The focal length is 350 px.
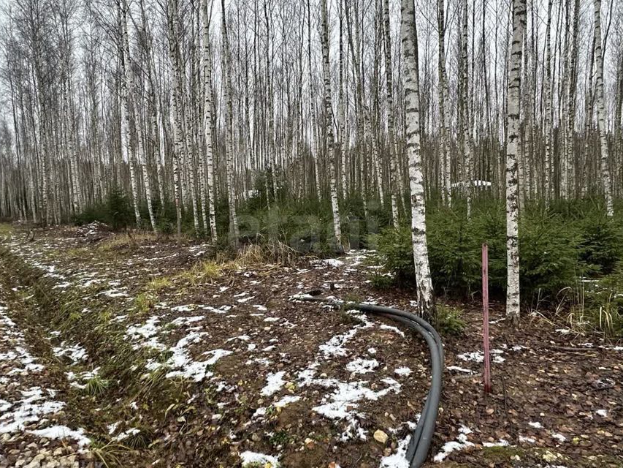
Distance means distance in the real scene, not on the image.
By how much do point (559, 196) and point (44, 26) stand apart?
71.6ft

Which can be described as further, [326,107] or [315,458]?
[326,107]

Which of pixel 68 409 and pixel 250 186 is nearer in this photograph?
pixel 68 409

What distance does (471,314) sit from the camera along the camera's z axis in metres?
4.37

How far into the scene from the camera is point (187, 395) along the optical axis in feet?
10.1

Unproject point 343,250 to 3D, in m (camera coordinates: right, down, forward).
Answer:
(0.72, 0.37, 7.86)

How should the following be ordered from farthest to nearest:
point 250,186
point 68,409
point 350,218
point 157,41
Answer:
point 250,186, point 157,41, point 350,218, point 68,409

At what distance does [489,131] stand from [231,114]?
13763 mm

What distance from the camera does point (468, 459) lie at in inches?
84.1

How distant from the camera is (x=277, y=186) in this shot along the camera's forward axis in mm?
12204

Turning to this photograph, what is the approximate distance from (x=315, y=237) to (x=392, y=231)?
2.77 metres

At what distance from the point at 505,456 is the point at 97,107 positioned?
2817 centimetres

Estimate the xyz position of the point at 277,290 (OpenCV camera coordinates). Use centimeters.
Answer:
(-55, 90, 552)

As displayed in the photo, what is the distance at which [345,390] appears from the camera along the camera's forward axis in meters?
2.86

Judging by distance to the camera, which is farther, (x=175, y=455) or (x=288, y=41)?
(x=288, y=41)

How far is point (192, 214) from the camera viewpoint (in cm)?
1334

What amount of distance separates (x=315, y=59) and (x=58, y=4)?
11408mm

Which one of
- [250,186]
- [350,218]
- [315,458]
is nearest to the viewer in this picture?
[315,458]

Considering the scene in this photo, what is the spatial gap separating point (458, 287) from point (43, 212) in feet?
74.1

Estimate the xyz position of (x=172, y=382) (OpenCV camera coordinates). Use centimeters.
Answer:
(-131, 140, 326)

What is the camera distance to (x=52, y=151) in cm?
2100

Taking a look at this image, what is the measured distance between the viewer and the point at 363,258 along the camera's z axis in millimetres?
6631

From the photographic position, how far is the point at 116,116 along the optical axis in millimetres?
20376
